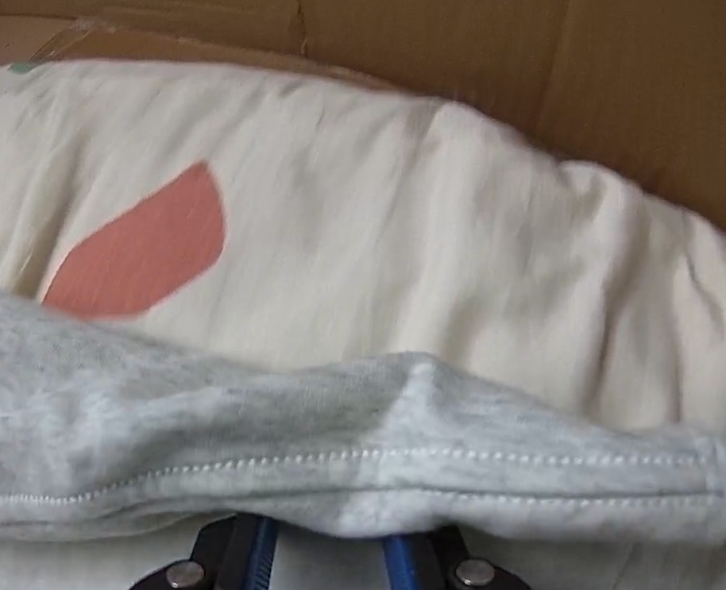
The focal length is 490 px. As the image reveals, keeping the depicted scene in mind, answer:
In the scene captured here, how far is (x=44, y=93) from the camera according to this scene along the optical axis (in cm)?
18.7

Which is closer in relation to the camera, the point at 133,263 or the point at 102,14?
the point at 133,263

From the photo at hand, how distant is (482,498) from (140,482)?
0.077m

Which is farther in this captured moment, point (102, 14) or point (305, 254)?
point (102, 14)

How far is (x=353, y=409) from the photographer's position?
0.102 meters

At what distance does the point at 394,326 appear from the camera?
0.121m

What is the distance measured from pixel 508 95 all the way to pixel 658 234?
8.3cm

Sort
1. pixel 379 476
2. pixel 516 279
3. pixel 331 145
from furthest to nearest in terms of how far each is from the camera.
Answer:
pixel 331 145 > pixel 516 279 > pixel 379 476

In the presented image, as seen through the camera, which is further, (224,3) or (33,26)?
(33,26)

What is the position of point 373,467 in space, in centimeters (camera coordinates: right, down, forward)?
(0.2, 3.6, 9.7)

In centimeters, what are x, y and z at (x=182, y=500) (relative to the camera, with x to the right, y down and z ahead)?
(-4.1, 4.6, 9.8)

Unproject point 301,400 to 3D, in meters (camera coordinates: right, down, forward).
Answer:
(-0.013, 0.022, 0.102)

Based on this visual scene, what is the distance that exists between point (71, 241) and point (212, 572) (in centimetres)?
12.0

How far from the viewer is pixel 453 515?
0.296 ft

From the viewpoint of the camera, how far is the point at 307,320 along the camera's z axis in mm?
124

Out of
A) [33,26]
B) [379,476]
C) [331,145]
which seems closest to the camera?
[379,476]

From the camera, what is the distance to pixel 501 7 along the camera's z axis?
0.507ft

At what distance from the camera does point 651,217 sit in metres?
0.133

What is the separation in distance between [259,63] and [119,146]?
0.102 meters

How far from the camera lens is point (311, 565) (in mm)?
112

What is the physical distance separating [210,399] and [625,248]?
0.381 feet

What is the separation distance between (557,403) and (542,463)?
25 millimetres

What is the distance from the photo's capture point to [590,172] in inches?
5.37
